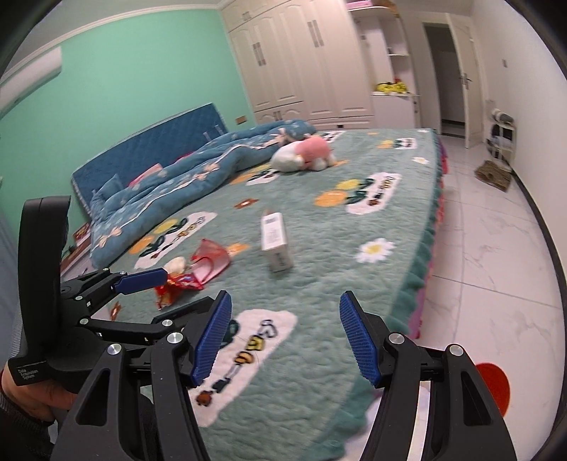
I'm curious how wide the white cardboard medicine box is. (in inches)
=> 1.9
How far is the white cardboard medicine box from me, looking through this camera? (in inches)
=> 16.1
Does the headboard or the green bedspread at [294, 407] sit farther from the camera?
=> headboard
